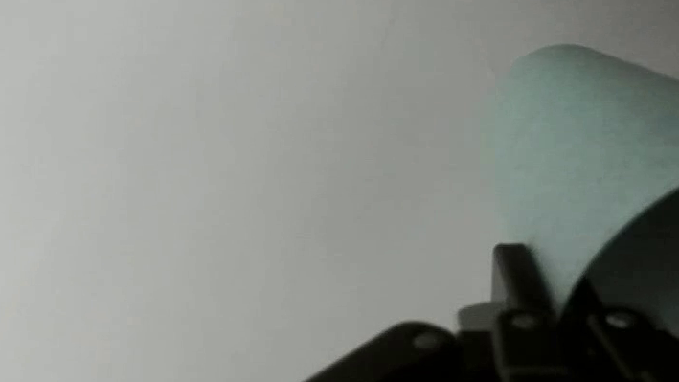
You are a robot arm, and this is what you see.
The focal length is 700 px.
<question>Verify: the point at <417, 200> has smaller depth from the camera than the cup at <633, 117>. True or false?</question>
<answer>False.</answer>
